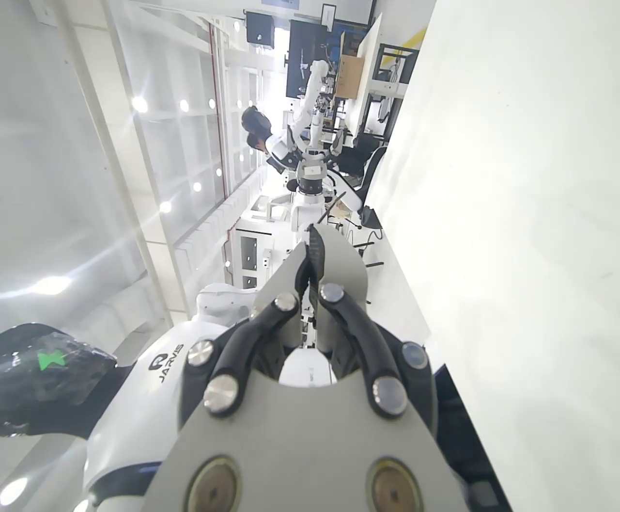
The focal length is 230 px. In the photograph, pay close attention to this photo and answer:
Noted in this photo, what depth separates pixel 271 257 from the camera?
6.079 m

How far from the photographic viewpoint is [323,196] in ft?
1.870

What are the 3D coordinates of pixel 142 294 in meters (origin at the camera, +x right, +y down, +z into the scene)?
(-3.447, 0.982, 4.307)

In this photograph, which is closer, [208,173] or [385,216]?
[385,216]

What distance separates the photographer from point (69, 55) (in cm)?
282.8

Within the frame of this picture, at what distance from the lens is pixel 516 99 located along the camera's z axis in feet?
0.760

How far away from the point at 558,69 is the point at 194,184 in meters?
5.550

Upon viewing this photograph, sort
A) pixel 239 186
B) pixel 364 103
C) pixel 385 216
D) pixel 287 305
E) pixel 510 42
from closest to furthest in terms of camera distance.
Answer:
pixel 287 305 → pixel 510 42 → pixel 385 216 → pixel 364 103 → pixel 239 186

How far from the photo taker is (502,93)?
0.251 m

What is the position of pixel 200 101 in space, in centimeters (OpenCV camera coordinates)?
(-239.1, -302.6, 455.7)

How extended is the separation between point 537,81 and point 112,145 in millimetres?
4934

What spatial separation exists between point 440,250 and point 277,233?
5695mm

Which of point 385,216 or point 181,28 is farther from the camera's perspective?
point 181,28

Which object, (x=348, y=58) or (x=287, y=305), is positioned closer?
(x=287, y=305)

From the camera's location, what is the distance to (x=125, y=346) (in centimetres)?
426.2

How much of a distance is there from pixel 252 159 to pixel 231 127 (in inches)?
38.95

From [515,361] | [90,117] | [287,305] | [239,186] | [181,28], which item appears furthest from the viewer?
[239,186]

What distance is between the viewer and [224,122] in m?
5.086

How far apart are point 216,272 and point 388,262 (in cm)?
483.7

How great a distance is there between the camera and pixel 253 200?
244.02 inches

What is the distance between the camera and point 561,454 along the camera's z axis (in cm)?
15.0

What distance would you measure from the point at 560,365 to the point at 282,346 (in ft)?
0.701

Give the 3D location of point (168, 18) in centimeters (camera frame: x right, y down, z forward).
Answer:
(-247.6, -384.3, 363.8)
